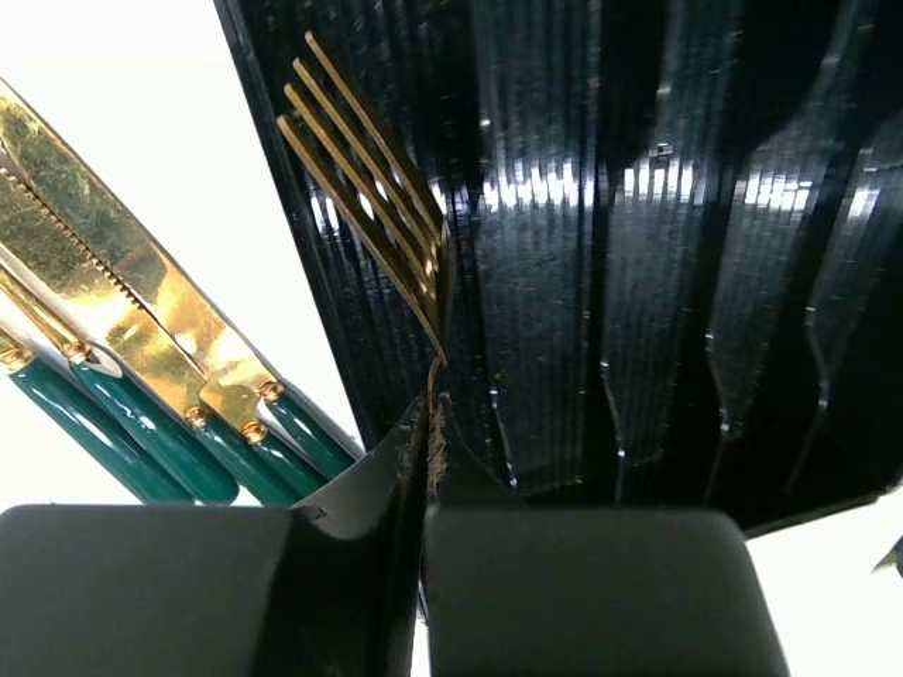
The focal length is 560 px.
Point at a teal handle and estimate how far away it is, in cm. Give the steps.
Pixel: (123, 401)
Opposite edges: (141, 443), (169, 414)
Size in pixels = √((169 - 141)² + (443 - 414)²) = 40 px
Actual size ≈ 1.3 cm
Distance = focal length · actual size / size in pixels = 560 · 1.3 / 40 = 18.2 cm
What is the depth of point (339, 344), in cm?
18.3
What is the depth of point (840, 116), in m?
0.173
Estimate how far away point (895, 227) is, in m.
0.207
